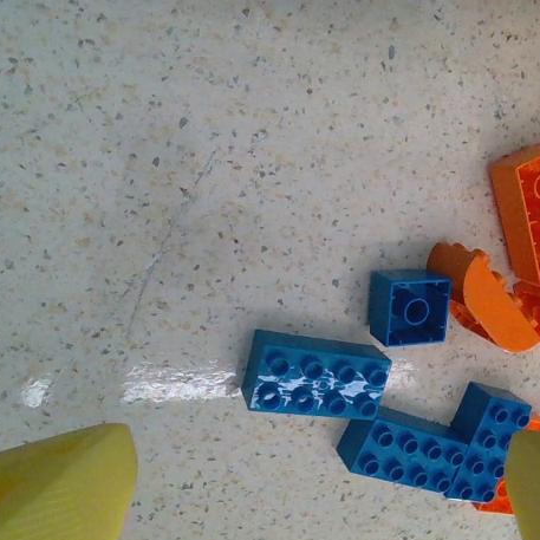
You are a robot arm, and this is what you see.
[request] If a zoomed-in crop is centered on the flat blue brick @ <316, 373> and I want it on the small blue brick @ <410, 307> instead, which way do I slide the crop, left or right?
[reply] right
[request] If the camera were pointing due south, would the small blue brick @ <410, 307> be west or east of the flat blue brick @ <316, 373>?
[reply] west
